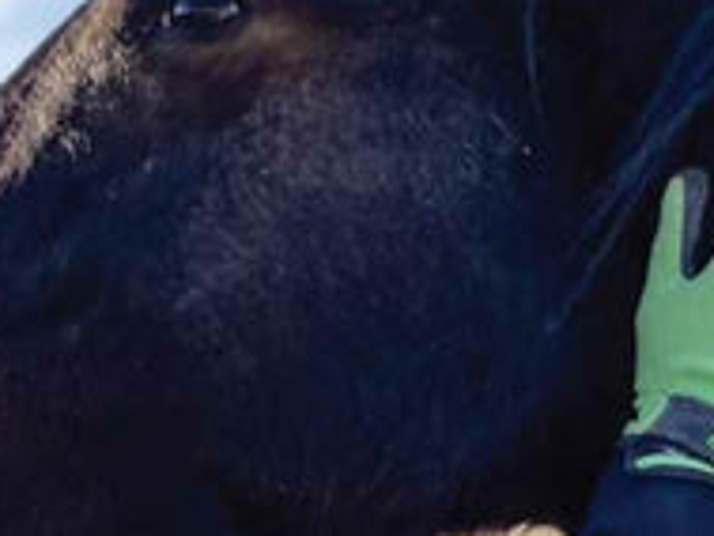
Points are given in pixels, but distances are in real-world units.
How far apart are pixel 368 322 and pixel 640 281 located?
0.37 m

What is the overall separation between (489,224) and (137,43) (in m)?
0.55

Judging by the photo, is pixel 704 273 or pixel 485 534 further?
pixel 485 534

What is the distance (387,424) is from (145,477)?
14.0 inches

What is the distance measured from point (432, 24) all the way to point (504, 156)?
0.22m

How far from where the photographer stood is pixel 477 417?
2566 mm

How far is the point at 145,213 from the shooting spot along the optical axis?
2582mm

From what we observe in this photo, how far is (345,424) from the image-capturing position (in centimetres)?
259

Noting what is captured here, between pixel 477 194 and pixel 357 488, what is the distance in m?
0.45

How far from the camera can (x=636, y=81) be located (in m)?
2.57

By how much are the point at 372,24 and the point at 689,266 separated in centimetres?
58

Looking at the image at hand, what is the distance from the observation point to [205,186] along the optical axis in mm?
2576

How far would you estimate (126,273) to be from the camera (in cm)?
259

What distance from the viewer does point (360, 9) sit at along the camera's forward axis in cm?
260

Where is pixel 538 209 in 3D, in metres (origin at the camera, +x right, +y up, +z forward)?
(0.24, 0.08, 2.55)

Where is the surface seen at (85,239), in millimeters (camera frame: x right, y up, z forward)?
(-384, 40, 2586)

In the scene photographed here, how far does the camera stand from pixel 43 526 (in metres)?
2.63

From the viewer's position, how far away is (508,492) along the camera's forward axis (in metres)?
2.63

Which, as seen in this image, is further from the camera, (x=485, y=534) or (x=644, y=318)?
(x=485, y=534)

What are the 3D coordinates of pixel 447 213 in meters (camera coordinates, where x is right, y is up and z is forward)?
(0.12, 0.08, 2.56)
